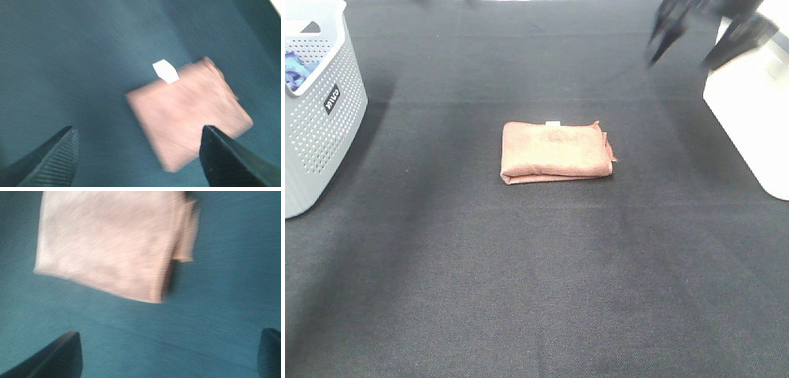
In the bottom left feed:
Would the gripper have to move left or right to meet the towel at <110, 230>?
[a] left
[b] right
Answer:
[a] left
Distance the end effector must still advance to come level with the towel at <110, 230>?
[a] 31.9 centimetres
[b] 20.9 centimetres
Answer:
[b] 20.9 centimetres
